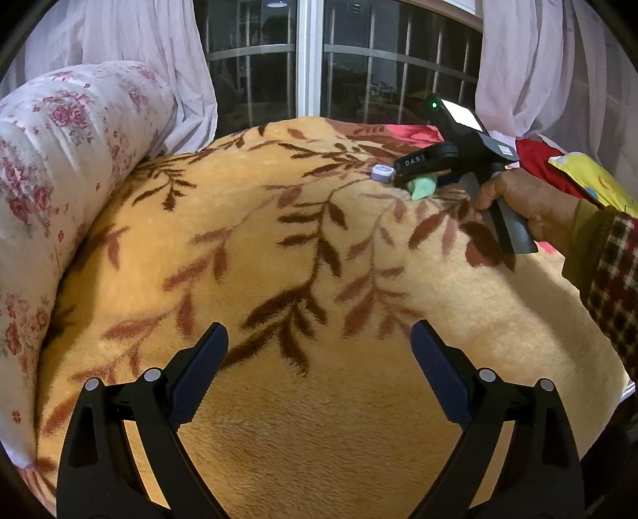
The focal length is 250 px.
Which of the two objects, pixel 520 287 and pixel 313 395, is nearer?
pixel 313 395

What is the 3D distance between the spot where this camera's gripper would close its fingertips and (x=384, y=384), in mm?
57

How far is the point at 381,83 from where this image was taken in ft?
1.816

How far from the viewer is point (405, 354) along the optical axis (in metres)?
0.152

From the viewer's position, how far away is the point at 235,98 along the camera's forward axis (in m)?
0.533

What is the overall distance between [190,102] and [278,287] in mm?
491

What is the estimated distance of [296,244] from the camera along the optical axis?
0.232 meters

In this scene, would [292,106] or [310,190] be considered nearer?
[310,190]

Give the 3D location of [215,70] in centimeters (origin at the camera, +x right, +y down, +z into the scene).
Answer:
(-27.8, -49.7, 46.1)

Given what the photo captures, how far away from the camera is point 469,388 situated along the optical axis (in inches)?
2.44

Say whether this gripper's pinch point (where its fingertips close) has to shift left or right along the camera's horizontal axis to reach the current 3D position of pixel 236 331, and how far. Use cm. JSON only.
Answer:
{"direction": "left", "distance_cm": 6.1}

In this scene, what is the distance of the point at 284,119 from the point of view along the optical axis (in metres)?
0.599

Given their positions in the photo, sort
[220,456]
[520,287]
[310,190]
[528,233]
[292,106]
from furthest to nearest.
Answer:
[292,106] → [310,190] → [520,287] → [528,233] → [220,456]

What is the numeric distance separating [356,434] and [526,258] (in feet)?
1.023

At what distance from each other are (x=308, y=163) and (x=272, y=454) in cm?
38.0

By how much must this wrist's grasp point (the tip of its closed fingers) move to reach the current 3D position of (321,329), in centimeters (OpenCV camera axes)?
(0.0, 1.6, 4.2)

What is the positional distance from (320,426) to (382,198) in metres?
0.270

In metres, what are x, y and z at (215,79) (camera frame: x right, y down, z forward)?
(-0.282, -0.478, 0.479)

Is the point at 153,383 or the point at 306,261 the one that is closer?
the point at 153,383

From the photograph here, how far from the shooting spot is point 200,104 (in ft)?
1.350

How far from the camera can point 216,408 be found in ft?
0.373

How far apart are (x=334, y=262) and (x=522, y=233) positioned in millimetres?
192

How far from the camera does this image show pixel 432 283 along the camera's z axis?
8.38 inches

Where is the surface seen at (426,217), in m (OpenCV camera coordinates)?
(0.130, -0.052, 0.283)

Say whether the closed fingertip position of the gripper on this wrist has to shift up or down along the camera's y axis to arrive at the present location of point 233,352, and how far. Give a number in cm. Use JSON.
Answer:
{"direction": "down", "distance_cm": 2.8}

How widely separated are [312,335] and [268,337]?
1.23 inches

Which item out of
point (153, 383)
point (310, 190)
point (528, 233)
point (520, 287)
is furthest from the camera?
point (310, 190)
